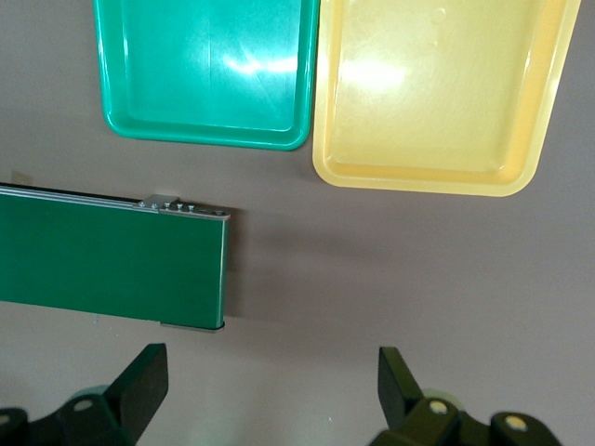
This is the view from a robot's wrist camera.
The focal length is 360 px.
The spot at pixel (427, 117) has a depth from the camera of 44 centimeters.
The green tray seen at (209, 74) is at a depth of 44 centimeters.
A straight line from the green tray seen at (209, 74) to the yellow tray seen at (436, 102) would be 28 centimeters long.
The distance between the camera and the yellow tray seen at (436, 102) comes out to 43 centimeters.
